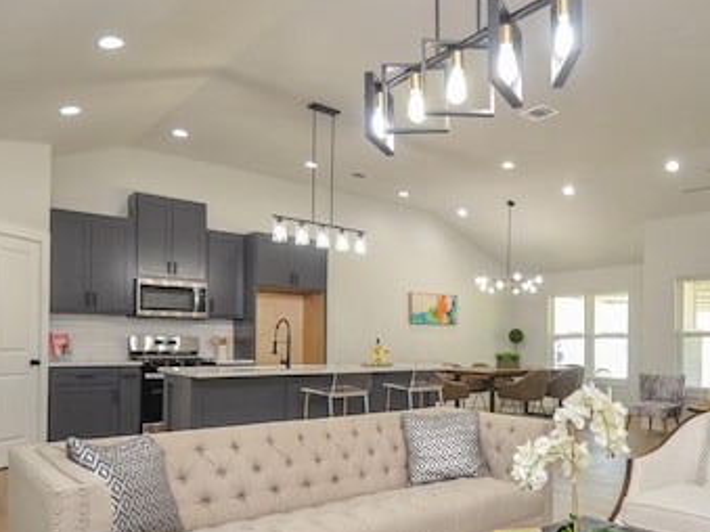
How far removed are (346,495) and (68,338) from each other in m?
4.79

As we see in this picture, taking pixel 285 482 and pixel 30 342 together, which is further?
pixel 30 342

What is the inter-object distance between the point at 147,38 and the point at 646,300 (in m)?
6.64

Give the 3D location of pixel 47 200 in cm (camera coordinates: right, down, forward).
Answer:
(-274, -56, 616)

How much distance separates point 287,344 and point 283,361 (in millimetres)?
226

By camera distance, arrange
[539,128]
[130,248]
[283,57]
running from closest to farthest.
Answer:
[283,57] → [539,128] → [130,248]

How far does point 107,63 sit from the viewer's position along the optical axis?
422 centimetres

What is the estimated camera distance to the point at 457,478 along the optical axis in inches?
121

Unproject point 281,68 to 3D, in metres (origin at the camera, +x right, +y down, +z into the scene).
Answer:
(-0.52, -1.53, 5.02)

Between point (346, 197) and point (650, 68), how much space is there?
5.13 metres

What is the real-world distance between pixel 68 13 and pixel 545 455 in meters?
3.14

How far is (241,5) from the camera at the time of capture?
3885 mm

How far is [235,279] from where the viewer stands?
769cm

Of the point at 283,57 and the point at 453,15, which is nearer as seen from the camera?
the point at 453,15

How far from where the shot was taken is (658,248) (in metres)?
7.50

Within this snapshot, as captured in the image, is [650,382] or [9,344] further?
[650,382]

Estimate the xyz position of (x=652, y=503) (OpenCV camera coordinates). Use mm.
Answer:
(1399, 1122, 2517)

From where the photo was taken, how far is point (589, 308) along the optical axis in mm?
9459

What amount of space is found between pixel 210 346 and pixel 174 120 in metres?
2.69

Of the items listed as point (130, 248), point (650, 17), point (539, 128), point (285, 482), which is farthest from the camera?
point (130, 248)

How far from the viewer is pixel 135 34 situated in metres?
3.85

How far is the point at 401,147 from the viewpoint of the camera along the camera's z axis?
22.1ft

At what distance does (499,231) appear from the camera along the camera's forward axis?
9512 millimetres
